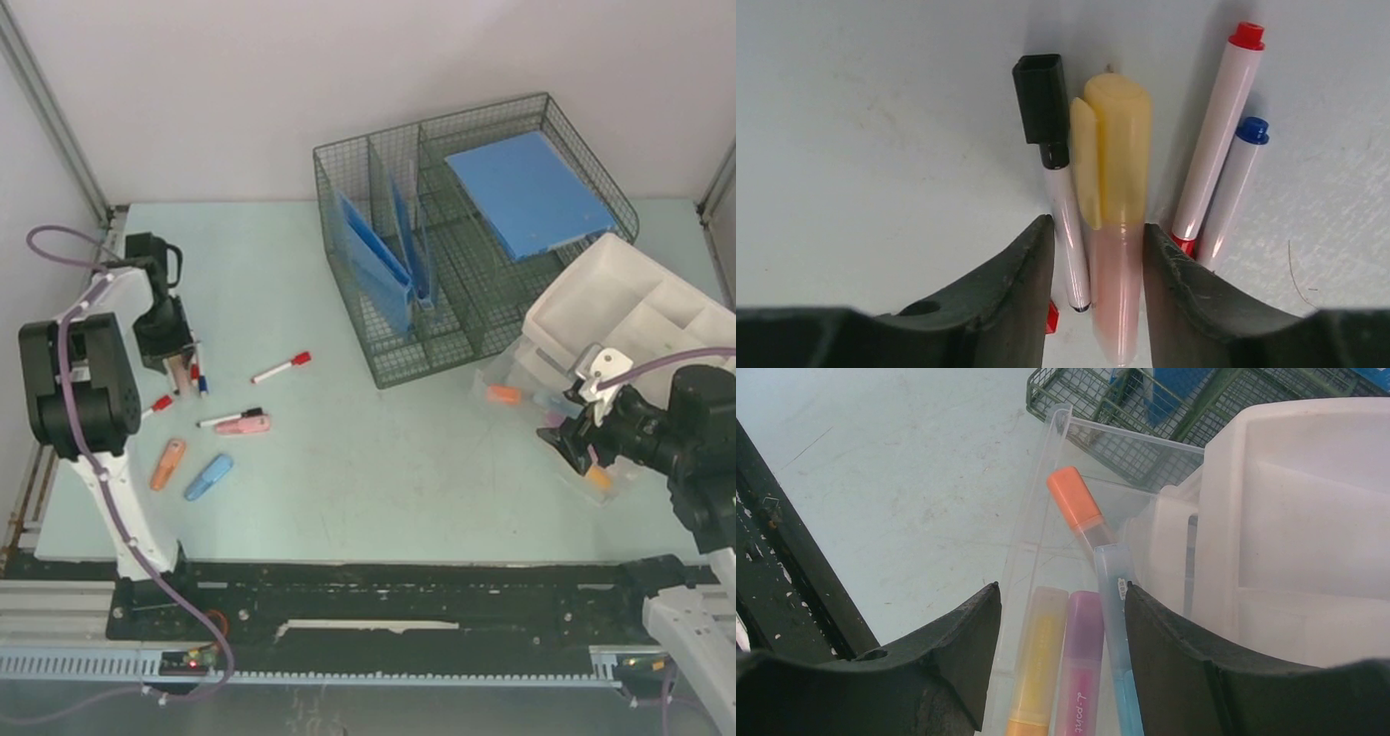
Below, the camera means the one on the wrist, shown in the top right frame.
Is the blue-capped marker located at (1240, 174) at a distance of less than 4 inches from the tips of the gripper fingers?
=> yes
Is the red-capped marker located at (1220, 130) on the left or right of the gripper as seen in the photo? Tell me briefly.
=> That's right.
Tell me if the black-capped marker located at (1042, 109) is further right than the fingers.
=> no
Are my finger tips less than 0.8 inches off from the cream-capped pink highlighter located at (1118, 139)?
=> no
